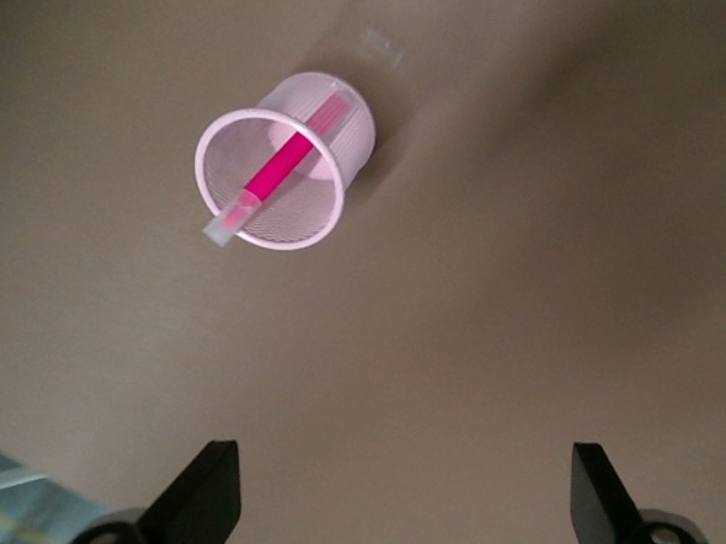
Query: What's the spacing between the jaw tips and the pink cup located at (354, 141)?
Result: 214 mm.
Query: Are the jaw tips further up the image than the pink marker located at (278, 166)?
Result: No.
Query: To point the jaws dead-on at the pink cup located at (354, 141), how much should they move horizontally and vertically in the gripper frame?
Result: Left 43 mm, up 106 mm.
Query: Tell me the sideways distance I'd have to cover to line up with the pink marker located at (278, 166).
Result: Left 88 mm.
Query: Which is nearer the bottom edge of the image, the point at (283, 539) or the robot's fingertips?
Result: The point at (283, 539).
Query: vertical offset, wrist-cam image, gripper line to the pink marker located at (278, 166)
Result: Up 92 mm.
